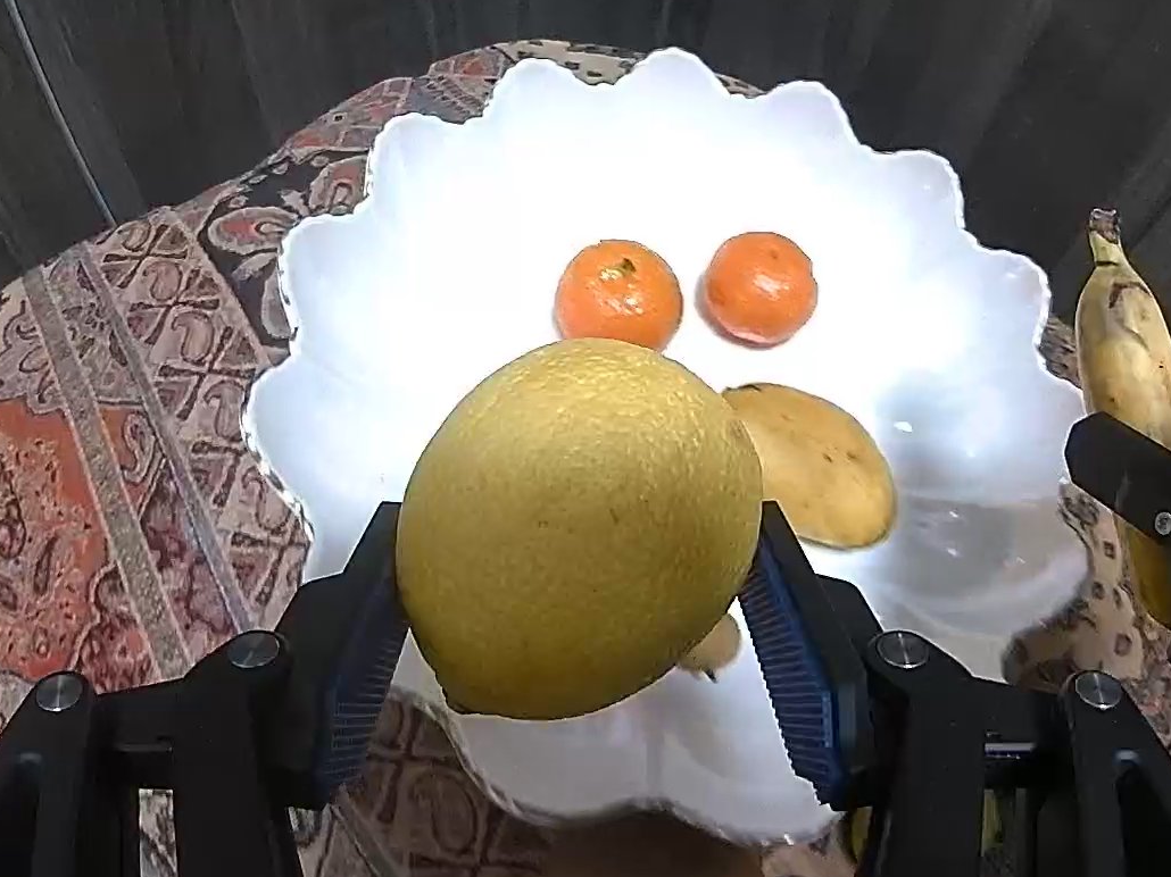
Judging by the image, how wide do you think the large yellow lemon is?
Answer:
55 mm
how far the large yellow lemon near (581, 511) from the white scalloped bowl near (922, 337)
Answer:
231 mm
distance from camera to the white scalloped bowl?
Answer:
266 mm
